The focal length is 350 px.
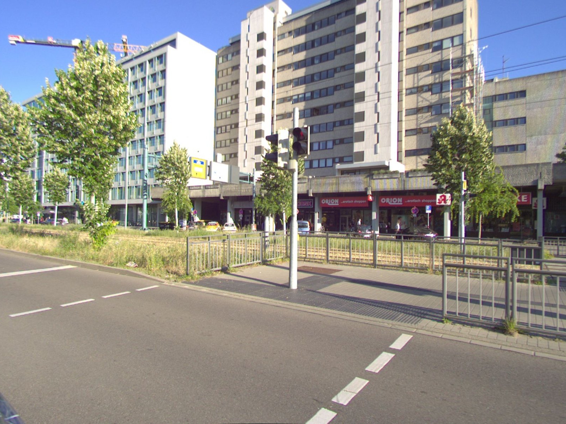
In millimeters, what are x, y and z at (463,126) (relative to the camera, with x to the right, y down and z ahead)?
(8425, -3896, 16975)

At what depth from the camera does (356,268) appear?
9.93 metres

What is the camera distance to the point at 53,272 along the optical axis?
8.87m

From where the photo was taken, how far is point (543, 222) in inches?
1237

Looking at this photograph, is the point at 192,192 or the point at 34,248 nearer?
the point at 34,248

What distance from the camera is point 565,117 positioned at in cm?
4641

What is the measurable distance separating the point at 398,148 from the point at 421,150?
10.3 ft

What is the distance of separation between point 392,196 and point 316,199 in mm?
9357

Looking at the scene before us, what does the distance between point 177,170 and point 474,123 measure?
20.6 m

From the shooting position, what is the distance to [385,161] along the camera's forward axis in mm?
43862

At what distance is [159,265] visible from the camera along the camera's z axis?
344 inches

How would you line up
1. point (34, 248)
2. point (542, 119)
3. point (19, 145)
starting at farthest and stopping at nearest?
1. point (542, 119)
2. point (19, 145)
3. point (34, 248)

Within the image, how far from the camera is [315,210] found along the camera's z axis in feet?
164

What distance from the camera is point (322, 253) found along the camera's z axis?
15.6 meters

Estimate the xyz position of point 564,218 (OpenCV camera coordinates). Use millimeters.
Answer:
(32757, 725, 43175)

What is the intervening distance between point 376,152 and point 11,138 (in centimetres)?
4130

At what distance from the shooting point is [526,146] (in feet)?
159

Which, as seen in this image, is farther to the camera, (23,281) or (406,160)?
(406,160)

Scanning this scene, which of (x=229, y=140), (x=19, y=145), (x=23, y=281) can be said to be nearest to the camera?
(x=23, y=281)

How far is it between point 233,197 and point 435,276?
148 ft

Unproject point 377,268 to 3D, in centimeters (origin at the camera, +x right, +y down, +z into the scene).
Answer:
(260, 152, 987)

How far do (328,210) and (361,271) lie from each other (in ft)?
129

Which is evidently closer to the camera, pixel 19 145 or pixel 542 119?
pixel 19 145
